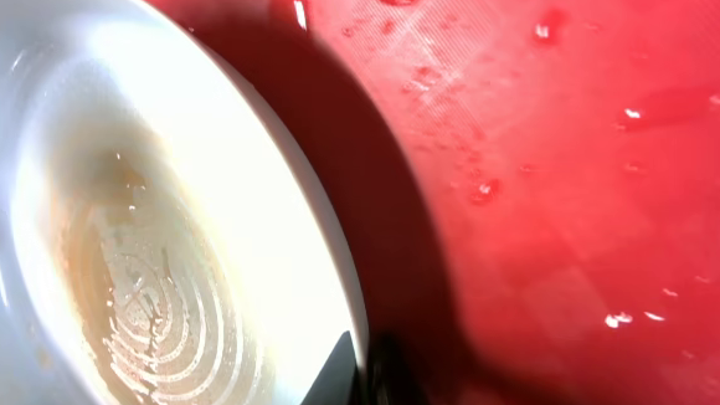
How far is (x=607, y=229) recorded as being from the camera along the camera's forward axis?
62 mm

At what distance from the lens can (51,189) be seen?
145mm

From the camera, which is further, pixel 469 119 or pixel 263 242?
pixel 263 242

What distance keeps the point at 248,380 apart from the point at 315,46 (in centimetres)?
9.2

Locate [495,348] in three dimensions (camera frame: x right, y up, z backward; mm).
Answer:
(27, -29, -79)

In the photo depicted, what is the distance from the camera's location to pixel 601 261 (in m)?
0.063

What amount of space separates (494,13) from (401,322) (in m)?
0.065

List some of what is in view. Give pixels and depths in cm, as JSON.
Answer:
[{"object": "plate", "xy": [137, 252], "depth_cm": 13.2}]

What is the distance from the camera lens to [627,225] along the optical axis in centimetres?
6.0

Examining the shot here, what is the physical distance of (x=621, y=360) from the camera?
65 mm

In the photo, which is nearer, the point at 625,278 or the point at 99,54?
the point at 625,278

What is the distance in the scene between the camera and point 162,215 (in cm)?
12.1

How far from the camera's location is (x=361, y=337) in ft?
0.285

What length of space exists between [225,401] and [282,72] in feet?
0.319

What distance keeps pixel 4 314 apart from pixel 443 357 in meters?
0.175

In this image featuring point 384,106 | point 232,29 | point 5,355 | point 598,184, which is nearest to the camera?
point 598,184

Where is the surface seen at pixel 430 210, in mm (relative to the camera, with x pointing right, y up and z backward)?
(14, -2, -81)

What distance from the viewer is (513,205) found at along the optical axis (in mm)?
70
